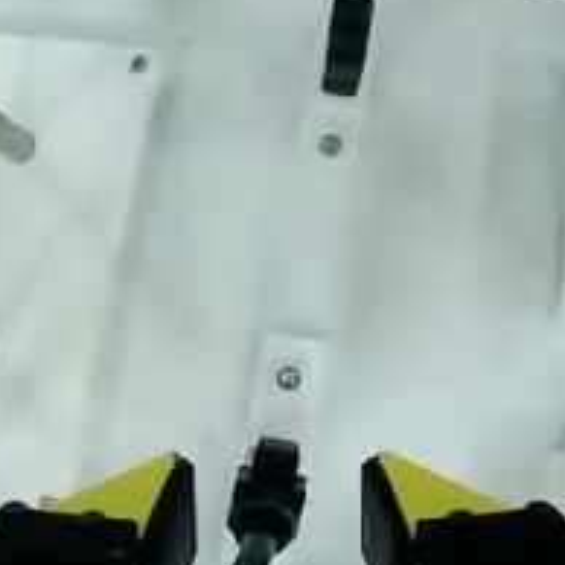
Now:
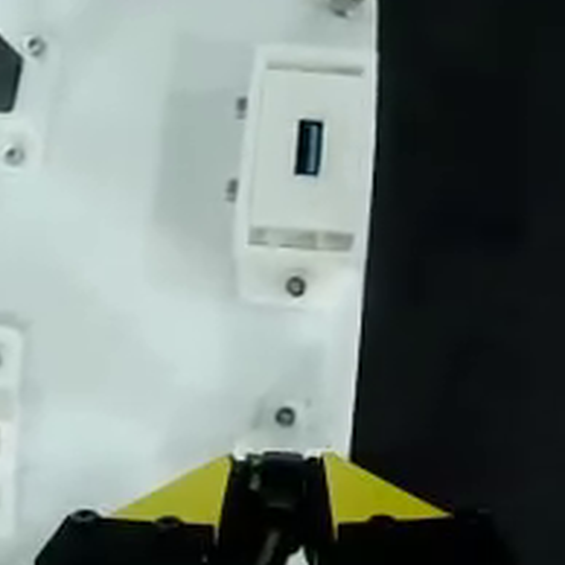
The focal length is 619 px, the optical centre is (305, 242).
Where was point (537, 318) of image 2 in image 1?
out of view
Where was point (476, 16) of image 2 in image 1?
out of view
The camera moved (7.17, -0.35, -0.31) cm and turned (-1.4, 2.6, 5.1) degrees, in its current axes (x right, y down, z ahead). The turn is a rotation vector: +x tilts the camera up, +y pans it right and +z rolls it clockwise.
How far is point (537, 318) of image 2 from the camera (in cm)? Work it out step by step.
In image 1: out of view, so can't triangulate
Depth by eye ≈ 15.8 cm
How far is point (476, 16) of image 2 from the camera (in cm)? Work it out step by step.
In image 1: out of view, so can't triangulate
Depth by eye ≈ 16.6 cm
